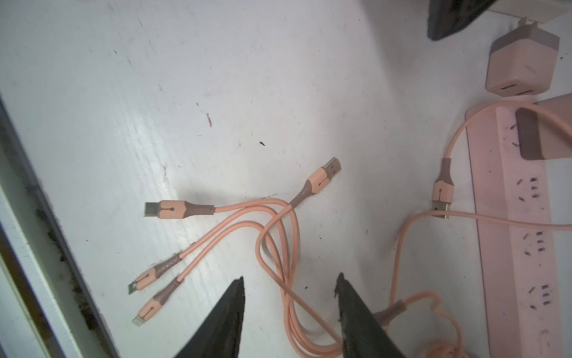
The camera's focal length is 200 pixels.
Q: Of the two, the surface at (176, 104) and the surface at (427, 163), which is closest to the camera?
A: The nearer one is the surface at (176, 104).
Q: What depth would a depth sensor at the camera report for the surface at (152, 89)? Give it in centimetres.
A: Depth: 14.5 centimeters.
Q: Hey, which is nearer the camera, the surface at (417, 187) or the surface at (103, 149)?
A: The surface at (103, 149), by the look of it.
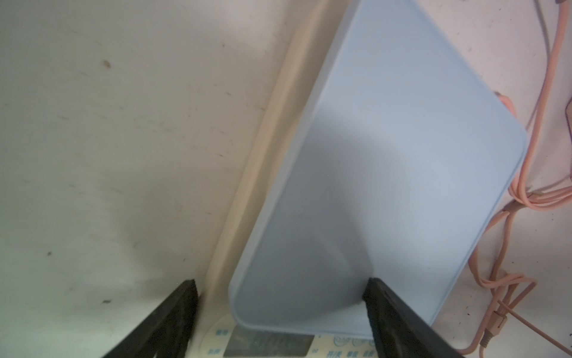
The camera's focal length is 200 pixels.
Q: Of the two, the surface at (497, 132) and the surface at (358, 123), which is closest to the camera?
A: The nearer one is the surface at (358, 123).
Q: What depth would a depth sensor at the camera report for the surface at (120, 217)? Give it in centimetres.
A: Depth: 8.2 centimeters.
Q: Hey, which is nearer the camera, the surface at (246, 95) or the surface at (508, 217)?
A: The surface at (246, 95), by the look of it.
